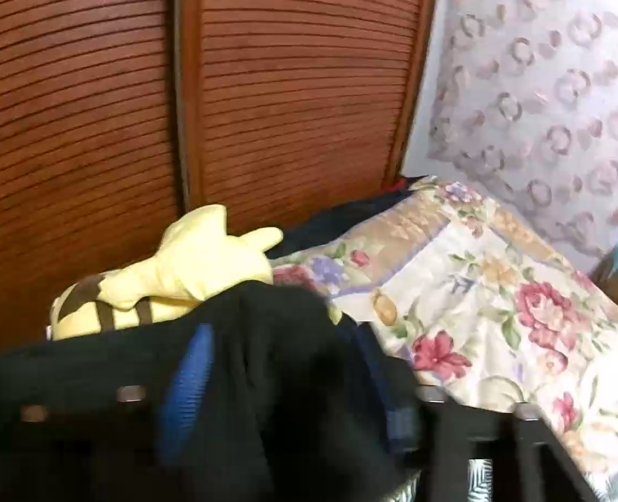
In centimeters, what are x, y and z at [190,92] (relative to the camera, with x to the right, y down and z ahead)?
(-21.3, -29.0, 55.9)

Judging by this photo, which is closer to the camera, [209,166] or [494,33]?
[209,166]

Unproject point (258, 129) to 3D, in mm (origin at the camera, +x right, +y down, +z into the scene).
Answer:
(-113, -276, 747)

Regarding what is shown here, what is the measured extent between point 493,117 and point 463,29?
0.446 m

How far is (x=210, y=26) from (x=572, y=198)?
64.41 inches

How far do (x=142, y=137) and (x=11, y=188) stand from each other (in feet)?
0.841

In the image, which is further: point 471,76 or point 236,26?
point 471,76

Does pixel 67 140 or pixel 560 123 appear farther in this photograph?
pixel 560 123

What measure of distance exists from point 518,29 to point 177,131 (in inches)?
58.95

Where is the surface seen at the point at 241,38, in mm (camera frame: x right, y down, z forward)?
(-124, -415, 576)

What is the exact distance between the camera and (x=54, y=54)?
0.342 meters

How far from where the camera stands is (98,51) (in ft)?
1.293

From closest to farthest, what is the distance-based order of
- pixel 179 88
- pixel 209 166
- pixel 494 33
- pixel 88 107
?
pixel 88 107
pixel 179 88
pixel 209 166
pixel 494 33

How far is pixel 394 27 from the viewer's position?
831 millimetres

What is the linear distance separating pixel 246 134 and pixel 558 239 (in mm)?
1564

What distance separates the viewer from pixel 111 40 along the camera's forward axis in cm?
39.9

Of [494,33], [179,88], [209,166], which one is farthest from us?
[494,33]

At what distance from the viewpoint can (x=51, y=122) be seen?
403 millimetres

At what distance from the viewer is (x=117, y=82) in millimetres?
453

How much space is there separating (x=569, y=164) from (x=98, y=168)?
5.732 feet

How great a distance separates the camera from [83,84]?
0.410 metres

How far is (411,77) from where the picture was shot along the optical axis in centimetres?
100.1

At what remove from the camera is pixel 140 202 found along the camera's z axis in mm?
618
